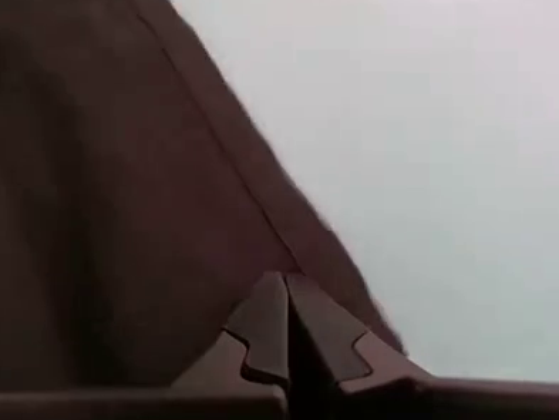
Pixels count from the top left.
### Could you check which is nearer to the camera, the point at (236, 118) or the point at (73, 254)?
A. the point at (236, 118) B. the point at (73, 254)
B

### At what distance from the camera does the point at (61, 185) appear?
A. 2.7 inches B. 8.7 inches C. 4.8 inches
C

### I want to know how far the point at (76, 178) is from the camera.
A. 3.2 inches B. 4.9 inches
B

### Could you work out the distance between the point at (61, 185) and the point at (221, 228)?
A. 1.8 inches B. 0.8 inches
A

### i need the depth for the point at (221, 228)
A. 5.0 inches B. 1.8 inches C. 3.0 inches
A

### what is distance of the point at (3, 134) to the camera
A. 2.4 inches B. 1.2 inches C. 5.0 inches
C

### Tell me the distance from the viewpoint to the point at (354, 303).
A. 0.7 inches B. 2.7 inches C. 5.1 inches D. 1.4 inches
C

